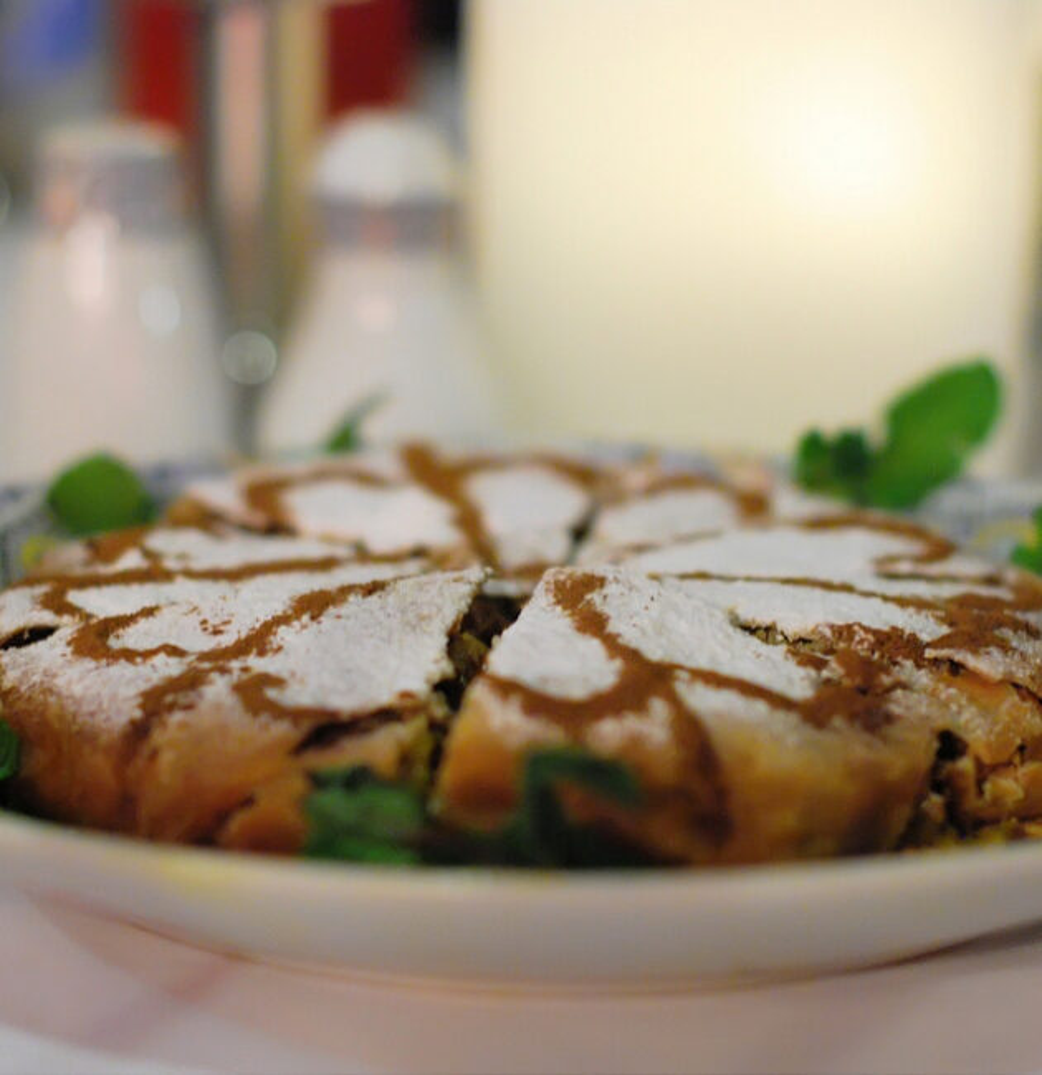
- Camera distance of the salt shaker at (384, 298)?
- 17.0 inches
